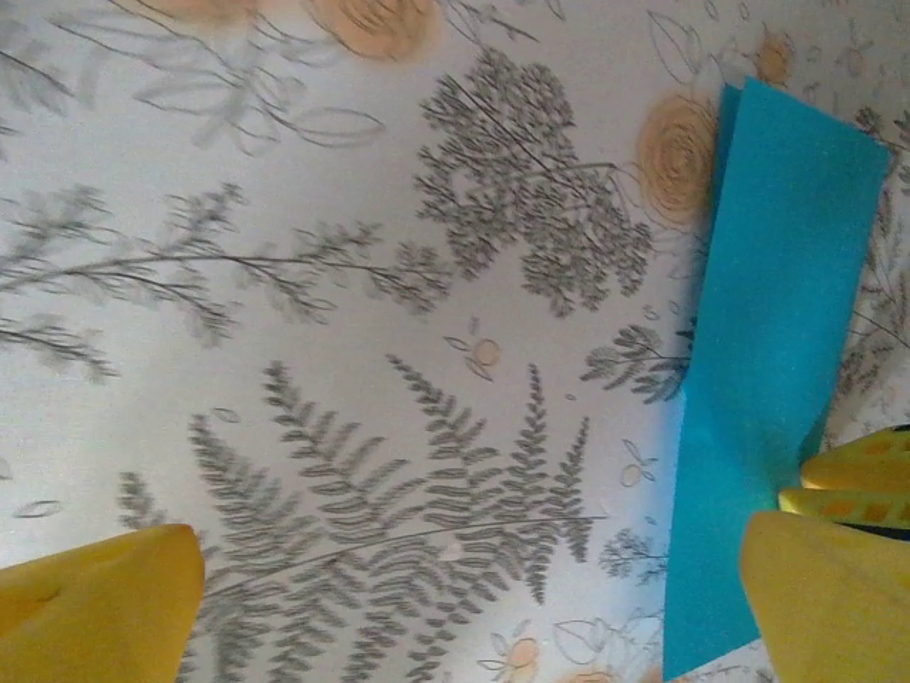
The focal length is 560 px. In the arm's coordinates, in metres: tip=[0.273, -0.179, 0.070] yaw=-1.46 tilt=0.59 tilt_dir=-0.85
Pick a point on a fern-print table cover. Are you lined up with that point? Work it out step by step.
Fern-print table cover: at (346, 313)
Where the gripper would land: (365, 454)
Offset right in the image: about -0.004 m
Offset up in the image: about 0.037 m
Image right, in the arm's axes = (cos(yaw), sin(yaw)) = (cos(-1.46), sin(-1.46)) = (0.111, -0.994)
Image up, in the arm's axes = (-sin(yaw), cos(yaw)) = (0.994, 0.111)
Move = offset right * image right + offset up * image up = -0.004 * (0.111, -0.994) + 0.037 * (0.994, 0.111) = (0.036, 0.008) m
New position = tip + move = (0.273, -0.179) + (0.036, 0.008) = (0.309, -0.171) m
Length of the move = sqrt(0.036^2 + 0.008^2) = 0.037 m
Lined up (within 0.02 m)? 0.037 >= 0.02, so no
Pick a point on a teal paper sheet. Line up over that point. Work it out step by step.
Teal paper sheet: at (801, 177)
Where the gripper would land: (365, 454)
Offset right in the image: about 0.161 m
Offset up in the image: about 0.079 m
Image right, in the arm's axes = (cos(yaw), sin(yaw)) = (cos(-1.46), sin(-1.46)) = (0.111, -0.994)
Image up, in the arm's axes = (-sin(yaw), cos(yaw)) = (0.994, 0.111)
Move = offset right * image right + offset up * image up = 0.161 * (0.111, -0.994) + 0.079 * (0.994, 0.111) = (0.096, -0.151) m
New position = tip + move = (0.273, -0.179) + (0.096, -0.151) = (0.369, -0.330) m
Length of the move = sqrt(0.096^2 + (-0.151)^2) = 0.179 m
Lined up before the move (within 0.02 m)? 0.179 >= 0.02, so no
